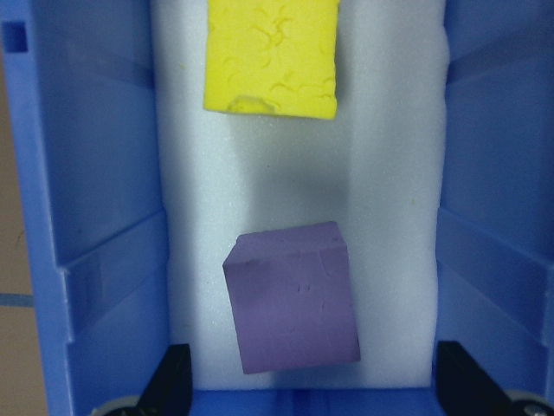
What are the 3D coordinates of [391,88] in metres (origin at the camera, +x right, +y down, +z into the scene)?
(0.060, -0.064, 0.215)

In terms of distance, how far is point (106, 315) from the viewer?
0.179 metres

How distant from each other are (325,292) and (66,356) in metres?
0.111

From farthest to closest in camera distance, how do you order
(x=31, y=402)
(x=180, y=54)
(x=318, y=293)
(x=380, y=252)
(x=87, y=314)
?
(x=31, y=402) > (x=380, y=252) > (x=180, y=54) > (x=318, y=293) > (x=87, y=314)

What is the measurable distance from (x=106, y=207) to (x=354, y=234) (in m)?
0.133

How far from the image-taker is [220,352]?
25.2 centimetres

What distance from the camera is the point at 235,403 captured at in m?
0.253

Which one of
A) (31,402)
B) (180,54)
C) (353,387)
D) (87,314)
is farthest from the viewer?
(31,402)

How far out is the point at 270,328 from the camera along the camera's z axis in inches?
7.70

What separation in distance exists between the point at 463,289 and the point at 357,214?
0.224 feet

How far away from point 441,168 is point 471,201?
0.033m

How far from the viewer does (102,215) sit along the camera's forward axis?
0.176 m

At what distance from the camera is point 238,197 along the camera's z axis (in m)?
0.230

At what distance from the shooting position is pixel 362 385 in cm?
25.7

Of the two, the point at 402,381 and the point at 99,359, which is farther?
the point at 402,381

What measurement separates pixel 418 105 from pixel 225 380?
0.204 metres

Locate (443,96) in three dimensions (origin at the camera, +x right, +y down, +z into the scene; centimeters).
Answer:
(9.0, -6.2, 22.1)

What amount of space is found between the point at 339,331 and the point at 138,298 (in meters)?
0.105

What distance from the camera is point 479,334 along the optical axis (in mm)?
201

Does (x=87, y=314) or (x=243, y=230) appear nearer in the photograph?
(x=87, y=314)

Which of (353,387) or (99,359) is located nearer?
(99,359)

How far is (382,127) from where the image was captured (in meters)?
0.220

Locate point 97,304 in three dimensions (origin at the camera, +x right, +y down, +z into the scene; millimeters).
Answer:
(-78, 41, 171)
